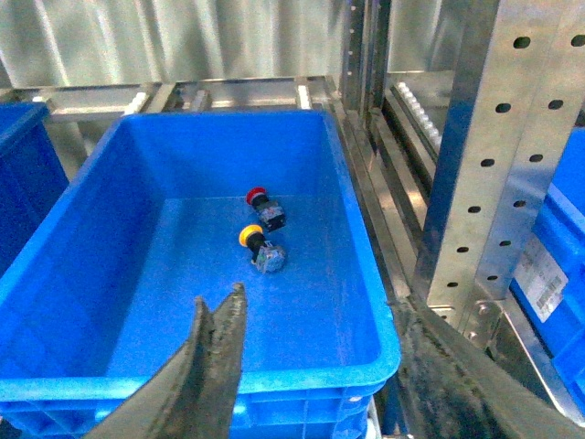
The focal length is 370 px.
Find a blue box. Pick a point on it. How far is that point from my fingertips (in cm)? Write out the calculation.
Where the fingertips would meet: pixel (321, 305), depth: about 10.0 cm
Blue box: pixel (137, 240), depth: about 58.9 cm
Forward = object depth - fingertip depth = 58.9 - 10.0 = 48.9 cm
Right of the fingertips: about -26.0 cm
Down from the fingertips: about 0.4 cm
Straight-line distance = sqrt(forward^2 + right^2 + down^2) = sqrt(48.9^2 + (-26.0)^2 + 0.4^2) = 55.4 cm
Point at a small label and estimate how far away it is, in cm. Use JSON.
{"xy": [541, 278], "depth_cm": 38.8}
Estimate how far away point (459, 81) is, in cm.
28.5
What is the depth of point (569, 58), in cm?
25.1
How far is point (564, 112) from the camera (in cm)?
27.3
